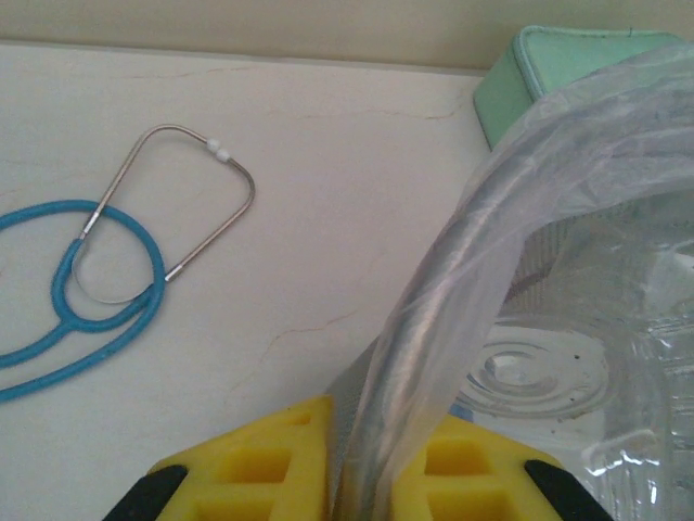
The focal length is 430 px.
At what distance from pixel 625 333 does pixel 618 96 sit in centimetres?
16.5

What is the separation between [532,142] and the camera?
95 millimetres

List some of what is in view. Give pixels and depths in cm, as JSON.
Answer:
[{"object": "liner bag", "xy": [510, 185], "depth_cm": 8.9}, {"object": "mint green case", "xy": [564, 65], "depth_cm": 42.8}, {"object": "table", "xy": [326, 152], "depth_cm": 42.5}, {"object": "blue stethoscope", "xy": [103, 282], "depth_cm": 32.6}]

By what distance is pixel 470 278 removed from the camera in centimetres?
8.1

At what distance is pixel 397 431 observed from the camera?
2.64 inches

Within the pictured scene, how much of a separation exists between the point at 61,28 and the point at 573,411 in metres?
0.524

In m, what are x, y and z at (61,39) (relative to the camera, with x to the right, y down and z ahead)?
(-0.277, -0.213, 0.408)

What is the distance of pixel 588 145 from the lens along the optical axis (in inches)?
3.93

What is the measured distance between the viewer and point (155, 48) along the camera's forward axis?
436 millimetres

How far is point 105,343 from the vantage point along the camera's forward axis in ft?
1.021

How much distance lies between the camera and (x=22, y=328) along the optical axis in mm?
302

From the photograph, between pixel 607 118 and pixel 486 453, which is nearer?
pixel 486 453

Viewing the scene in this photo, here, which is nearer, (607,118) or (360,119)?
(607,118)

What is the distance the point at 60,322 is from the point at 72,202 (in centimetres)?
9.8

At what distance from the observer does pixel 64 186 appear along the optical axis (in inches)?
13.66

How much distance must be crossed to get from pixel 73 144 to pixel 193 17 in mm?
172

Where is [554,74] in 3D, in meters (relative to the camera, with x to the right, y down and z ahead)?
(0.206, -0.184, 0.420)

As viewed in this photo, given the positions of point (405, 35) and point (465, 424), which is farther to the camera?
point (405, 35)
